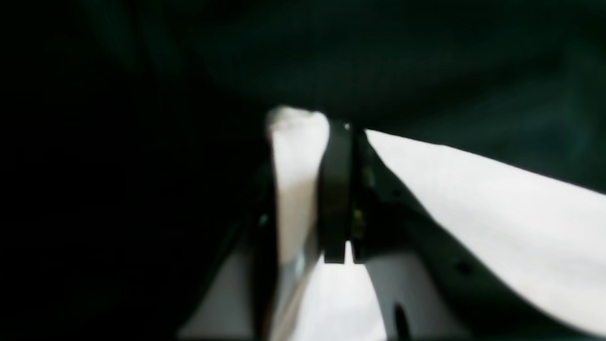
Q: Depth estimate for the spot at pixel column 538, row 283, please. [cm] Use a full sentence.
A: The spot at pixel column 538, row 283 sits 15.5 cm from the camera.
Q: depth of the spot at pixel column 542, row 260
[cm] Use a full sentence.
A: In this image, the depth of the spot at pixel column 542, row 260 is roughly 15.5 cm.
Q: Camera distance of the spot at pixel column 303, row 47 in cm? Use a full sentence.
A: The photo places the spot at pixel column 303, row 47 at a depth of 15.7 cm.
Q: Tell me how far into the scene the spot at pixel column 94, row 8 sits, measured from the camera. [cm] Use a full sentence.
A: The spot at pixel column 94, row 8 is at a depth of 14.9 cm.
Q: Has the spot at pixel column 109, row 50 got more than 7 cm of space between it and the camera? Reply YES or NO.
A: YES
